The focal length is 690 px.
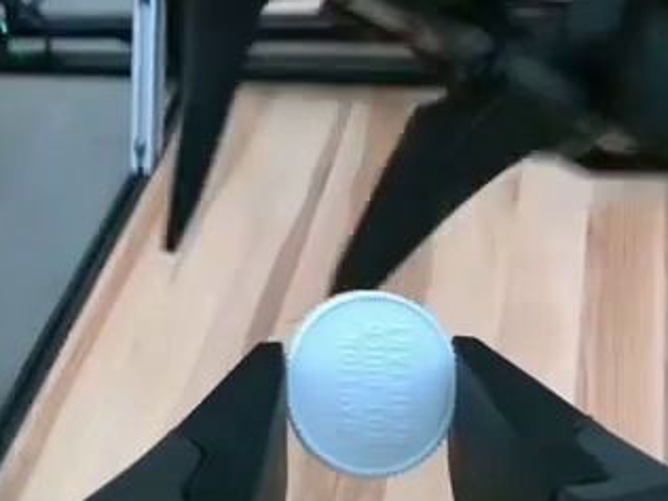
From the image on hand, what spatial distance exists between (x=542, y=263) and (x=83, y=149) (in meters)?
1.535

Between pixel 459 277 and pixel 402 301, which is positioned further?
pixel 459 277

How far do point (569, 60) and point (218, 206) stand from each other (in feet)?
1.196

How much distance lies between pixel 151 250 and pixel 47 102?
5.246ft

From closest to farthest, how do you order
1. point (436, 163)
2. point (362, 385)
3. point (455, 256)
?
1. point (362, 385)
2. point (436, 163)
3. point (455, 256)

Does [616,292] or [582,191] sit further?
[582,191]

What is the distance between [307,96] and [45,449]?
1.108 ft

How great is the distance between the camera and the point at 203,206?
51.7cm

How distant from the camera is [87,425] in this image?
418 mm

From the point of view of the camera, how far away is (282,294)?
0.456m

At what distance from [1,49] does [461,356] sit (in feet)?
2.195

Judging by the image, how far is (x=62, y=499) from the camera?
15.40 inches

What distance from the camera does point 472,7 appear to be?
6.63 inches

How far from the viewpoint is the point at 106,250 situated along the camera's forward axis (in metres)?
0.504

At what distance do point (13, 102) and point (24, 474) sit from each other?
5.800 feet

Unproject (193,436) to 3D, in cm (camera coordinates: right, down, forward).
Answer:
(-1.5, 2.0, 7.3)

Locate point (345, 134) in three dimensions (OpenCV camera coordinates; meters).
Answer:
(0.008, -0.090, 0.539)

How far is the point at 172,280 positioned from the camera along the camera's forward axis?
0.479 metres

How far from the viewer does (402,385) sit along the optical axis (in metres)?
0.103

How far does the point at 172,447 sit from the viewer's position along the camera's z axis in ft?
0.231

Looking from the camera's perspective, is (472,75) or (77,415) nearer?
(472,75)

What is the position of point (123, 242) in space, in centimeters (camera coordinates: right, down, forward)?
(-15.9, -0.6, 50.7)

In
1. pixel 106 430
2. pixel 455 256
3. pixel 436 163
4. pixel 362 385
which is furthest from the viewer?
pixel 455 256
